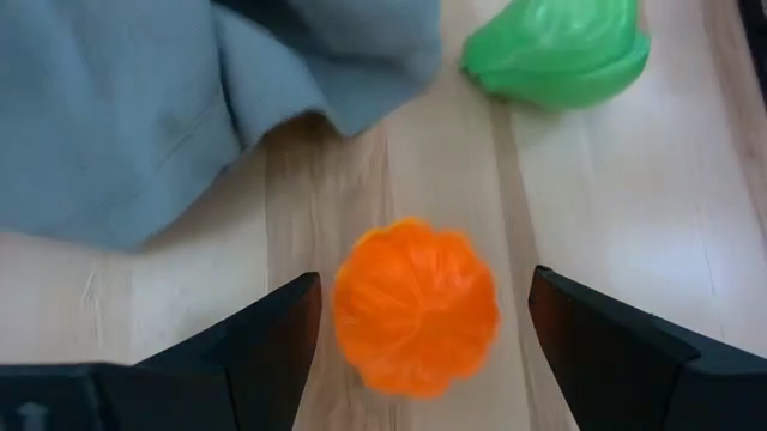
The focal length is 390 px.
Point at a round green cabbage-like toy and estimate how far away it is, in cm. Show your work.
Pixel: (557, 54)
Endpoints: (464, 55), (647, 55)
Size in the image = 647 − 464 = 183 px
Real size ≈ 6.2 cm
Distance = focal length × real size ÷ size in the image = 390 × 6.2 ÷ 183 = 13.2 cm
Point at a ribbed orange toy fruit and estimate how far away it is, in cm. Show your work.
Pixel: (416, 317)
Endpoints: (388, 229), (442, 392)
Size in the image = √((442 − 388)² + (392 − 229)²) = 172 px
Real size ≈ 4.9 cm
Distance = focal length × real size ÷ size in the image = 390 × 4.9 ÷ 172 = 11.1 cm
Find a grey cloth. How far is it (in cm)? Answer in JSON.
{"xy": [150, 84], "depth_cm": 9.6}
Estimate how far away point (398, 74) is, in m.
0.143
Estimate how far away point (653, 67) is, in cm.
17.7
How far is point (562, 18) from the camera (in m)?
0.124
